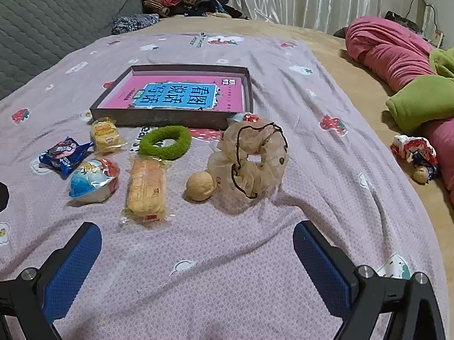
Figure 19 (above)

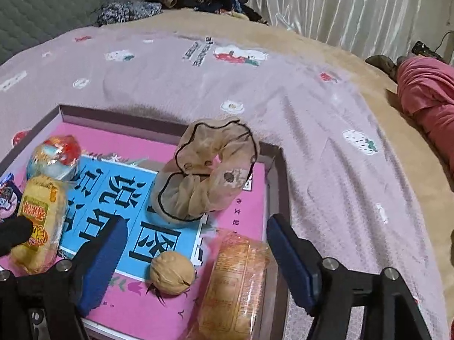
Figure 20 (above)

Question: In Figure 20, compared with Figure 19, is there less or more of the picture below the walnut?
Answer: less

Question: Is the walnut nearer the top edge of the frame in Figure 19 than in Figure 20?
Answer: yes

